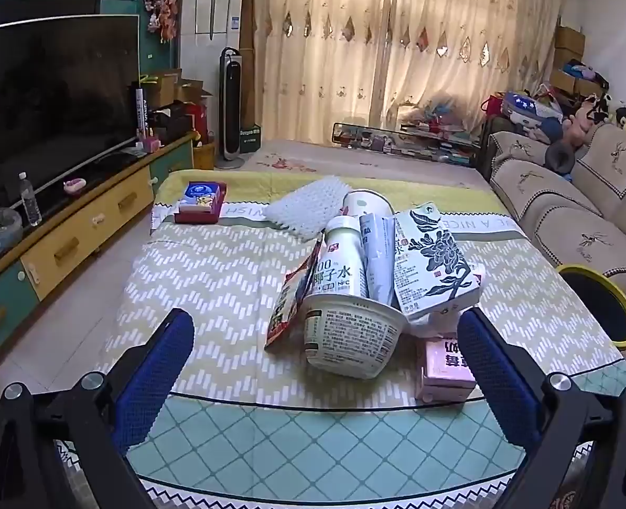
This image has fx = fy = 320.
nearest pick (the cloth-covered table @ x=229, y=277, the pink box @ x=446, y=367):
the pink box
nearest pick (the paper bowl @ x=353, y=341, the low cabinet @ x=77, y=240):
the paper bowl
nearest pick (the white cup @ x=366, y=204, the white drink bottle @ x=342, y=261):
the white drink bottle
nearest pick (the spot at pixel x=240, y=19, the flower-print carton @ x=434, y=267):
the flower-print carton @ x=434, y=267
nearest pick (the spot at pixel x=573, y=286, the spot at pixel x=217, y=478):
the spot at pixel x=217, y=478
